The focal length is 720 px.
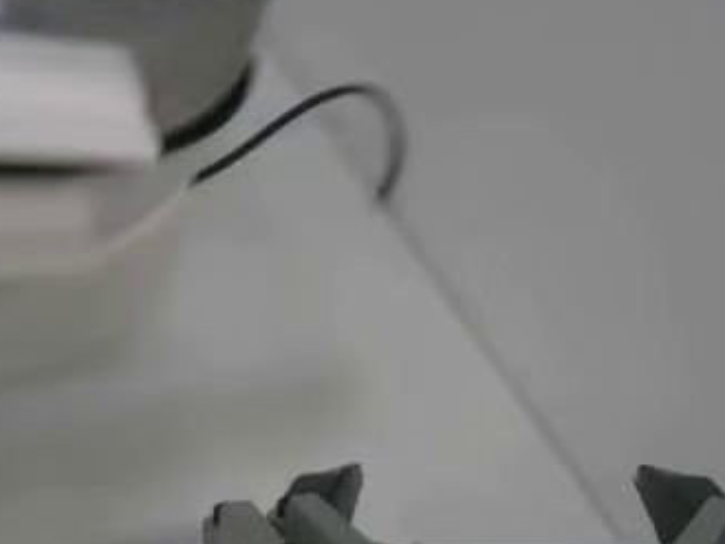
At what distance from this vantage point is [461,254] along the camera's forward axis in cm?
53.0

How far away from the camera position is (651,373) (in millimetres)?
438

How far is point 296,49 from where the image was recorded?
58.3cm

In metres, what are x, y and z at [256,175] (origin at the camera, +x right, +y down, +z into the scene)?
(-0.067, -0.063, 0.494)

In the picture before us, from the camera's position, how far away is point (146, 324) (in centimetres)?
39.2

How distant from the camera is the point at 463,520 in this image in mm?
391

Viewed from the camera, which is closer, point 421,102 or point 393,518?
point 393,518

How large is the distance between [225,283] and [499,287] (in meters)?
0.200

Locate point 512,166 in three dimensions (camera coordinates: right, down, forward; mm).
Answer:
(108, -75, 511)

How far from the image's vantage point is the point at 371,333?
44.7 centimetres

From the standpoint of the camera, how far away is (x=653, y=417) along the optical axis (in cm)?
43.7

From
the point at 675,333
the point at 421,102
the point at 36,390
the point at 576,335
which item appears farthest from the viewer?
the point at 421,102

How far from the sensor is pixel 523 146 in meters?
0.501

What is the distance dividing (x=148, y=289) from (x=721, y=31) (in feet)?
1.145

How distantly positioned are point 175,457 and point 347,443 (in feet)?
0.293

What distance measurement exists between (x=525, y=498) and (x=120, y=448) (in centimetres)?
22.5

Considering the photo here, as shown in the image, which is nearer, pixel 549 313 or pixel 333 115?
pixel 549 313

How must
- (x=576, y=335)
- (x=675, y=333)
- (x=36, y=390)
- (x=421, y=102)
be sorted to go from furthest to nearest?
(x=421, y=102)
(x=576, y=335)
(x=675, y=333)
(x=36, y=390)

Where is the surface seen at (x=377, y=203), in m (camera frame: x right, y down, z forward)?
(0.013, -0.049, 0.525)

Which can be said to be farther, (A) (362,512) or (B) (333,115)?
(B) (333,115)

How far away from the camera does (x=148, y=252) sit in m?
0.421

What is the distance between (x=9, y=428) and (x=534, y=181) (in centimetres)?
34.3

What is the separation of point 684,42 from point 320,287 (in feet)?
0.863
